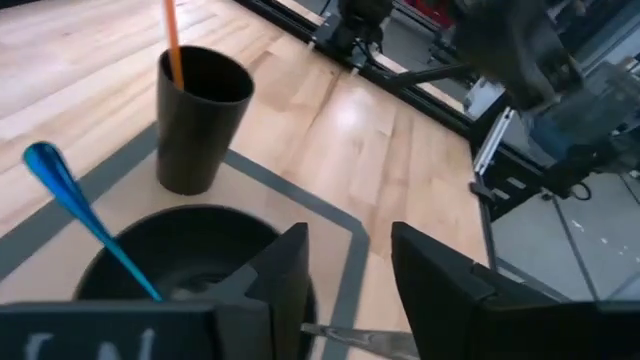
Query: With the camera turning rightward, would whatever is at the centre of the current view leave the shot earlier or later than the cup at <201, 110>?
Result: Later
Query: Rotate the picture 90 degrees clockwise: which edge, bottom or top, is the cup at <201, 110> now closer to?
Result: Top
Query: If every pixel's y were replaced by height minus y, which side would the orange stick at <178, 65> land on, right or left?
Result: Left
